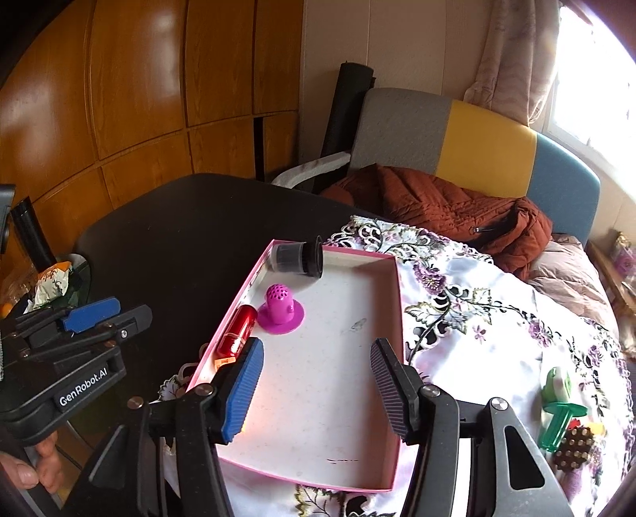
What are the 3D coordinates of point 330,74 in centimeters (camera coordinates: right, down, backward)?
(7.9, -114.3, -101.9)

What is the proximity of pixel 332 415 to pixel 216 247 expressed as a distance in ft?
1.098

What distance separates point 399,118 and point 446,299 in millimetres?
846

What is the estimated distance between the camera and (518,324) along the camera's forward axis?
0.290m

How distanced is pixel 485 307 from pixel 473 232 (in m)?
0.349

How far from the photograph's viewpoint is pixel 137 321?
136 mm

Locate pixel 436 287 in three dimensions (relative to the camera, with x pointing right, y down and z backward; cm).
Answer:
(18.5, 1.5, -34.5)

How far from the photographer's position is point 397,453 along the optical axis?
149 millimetres

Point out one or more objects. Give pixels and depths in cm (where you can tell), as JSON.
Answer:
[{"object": "pink tray", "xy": [331, 384], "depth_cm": 22.7}, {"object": "floral cloth", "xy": [496, 318], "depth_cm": 29.3}, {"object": "orange block", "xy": [223, 361]}]

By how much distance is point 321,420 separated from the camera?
0.199 meters

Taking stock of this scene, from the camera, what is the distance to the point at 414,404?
69mm

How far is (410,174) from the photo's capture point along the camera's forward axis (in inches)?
29.46

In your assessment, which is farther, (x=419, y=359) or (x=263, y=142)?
(x=263, y=142)

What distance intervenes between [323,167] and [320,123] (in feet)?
2.100

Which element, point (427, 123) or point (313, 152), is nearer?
point (427, 123)

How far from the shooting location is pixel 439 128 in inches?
28.76

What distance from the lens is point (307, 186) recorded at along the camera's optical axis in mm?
933

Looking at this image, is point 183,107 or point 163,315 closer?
point 163,315
